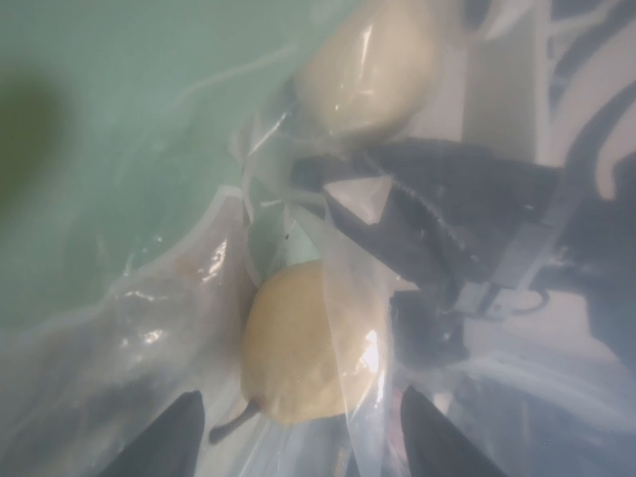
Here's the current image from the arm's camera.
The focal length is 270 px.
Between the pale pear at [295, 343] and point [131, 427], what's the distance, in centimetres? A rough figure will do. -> 6 cm
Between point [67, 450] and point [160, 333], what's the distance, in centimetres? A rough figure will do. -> 3 cm
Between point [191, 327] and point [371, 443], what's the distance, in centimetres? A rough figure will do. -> 9 cm
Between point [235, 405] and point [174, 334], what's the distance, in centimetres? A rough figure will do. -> 7 cm
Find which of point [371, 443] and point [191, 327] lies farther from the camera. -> Point [371, 443]
